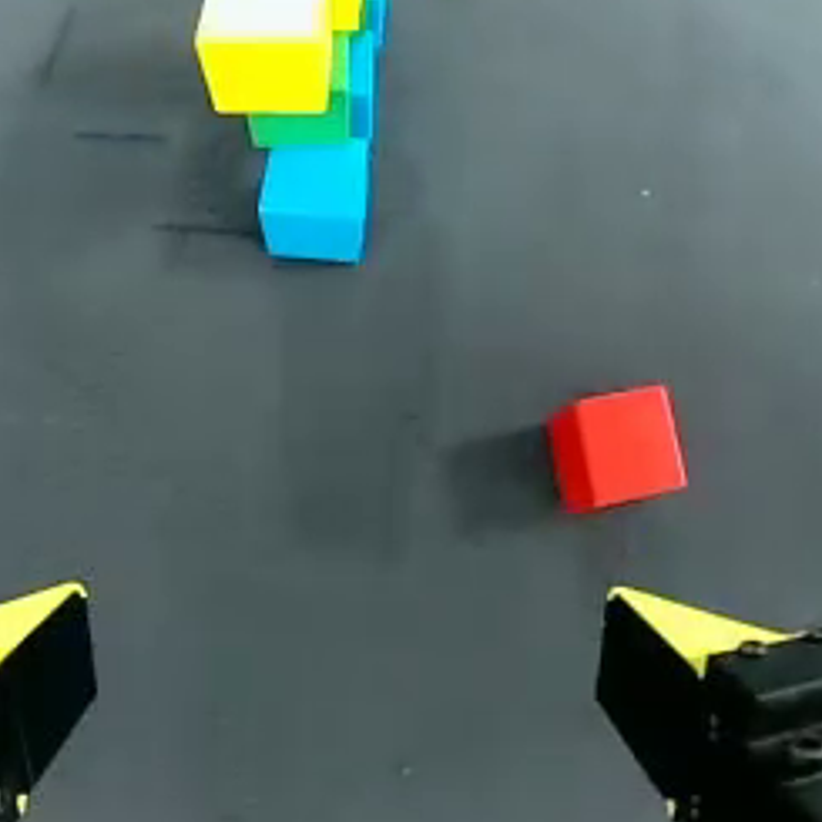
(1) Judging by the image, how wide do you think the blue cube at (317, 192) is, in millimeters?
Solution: 32
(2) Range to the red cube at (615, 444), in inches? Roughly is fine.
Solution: 7
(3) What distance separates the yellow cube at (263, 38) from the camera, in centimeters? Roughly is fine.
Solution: 16
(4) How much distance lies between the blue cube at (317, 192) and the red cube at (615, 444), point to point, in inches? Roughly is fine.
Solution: 4
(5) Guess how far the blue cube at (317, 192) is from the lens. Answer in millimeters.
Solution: 208
